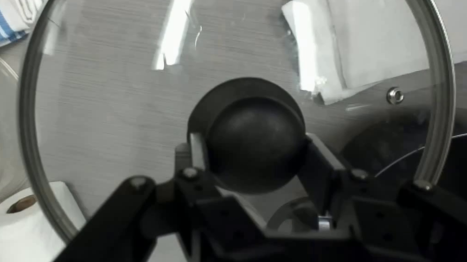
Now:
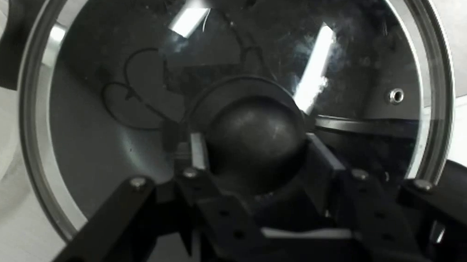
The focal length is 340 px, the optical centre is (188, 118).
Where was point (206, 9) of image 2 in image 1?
hidden
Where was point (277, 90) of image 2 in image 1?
moved
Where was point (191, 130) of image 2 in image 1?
moved
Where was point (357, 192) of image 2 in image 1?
on the gripper
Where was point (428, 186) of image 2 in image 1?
on the gripper
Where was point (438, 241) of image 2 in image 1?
on the gripper
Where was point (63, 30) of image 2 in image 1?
hidden
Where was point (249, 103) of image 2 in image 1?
moved
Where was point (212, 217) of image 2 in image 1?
on the gripper
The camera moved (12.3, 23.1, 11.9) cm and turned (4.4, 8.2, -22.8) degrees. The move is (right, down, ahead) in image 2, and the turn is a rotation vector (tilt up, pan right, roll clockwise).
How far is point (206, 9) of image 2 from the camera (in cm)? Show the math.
Match in image 1: hidden, so can't triangulate
Depth ≈ 19.4 cm
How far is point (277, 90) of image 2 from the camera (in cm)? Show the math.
Match in image 1: it moved, so can't triangulate
Depth ≈ 16.7 cm
